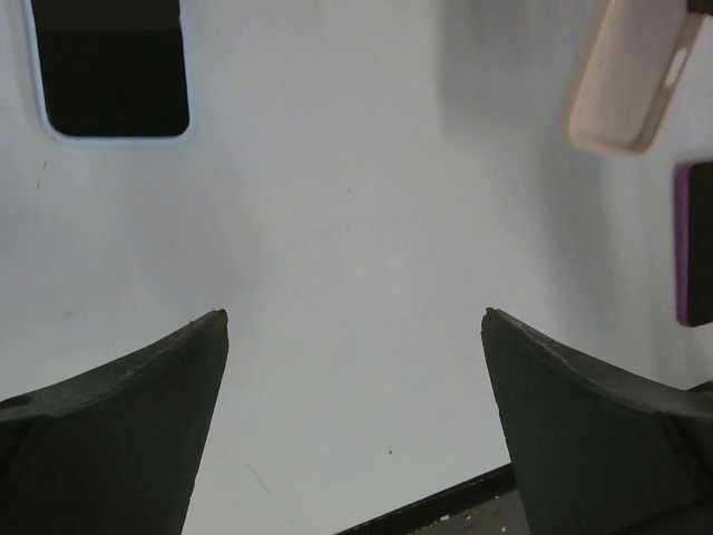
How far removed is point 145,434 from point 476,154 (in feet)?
0.931

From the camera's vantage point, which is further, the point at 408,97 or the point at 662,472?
the point at 408,97

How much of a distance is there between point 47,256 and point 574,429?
0.876ft

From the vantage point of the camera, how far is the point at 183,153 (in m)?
0.255

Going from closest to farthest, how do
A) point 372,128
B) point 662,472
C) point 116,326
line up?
point 662,472 < point 116,326 < point 372,128

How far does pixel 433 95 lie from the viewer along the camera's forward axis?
300mm

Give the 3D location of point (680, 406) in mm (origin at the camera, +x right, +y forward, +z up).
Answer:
(51, 68, -23)

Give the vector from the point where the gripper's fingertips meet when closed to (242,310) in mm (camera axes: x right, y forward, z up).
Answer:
(-72, 124, -11)

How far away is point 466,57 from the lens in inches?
12.03

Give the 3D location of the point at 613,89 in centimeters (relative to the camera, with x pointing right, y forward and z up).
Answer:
(14.3, 24.1, 9.8)

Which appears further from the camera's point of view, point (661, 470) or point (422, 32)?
point (422, 32)

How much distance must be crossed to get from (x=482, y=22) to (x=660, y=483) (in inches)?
12.70

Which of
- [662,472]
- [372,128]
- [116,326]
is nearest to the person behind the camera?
[662,472]

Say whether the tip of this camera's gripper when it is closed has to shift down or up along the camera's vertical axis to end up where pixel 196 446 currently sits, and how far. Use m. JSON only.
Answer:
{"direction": "down", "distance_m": 0.033}

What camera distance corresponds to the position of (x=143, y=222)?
25.1 cm

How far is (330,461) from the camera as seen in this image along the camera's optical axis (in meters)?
0.299

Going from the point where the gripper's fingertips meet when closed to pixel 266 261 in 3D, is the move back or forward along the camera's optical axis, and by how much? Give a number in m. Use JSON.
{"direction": "forward", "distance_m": 0.126}

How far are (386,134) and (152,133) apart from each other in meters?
0.145

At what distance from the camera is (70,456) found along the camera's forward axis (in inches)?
2.67

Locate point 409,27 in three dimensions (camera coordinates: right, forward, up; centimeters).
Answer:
(3.4, 29.1, 16.1)

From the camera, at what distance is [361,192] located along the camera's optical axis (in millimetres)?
290

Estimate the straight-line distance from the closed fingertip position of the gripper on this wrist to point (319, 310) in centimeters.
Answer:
14.1

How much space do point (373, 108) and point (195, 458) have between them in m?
0.238

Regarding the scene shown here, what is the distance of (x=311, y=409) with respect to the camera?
292 mm

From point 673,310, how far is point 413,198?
0.914 ft

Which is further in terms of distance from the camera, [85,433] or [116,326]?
[116,326]

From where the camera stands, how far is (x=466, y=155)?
0.312 m
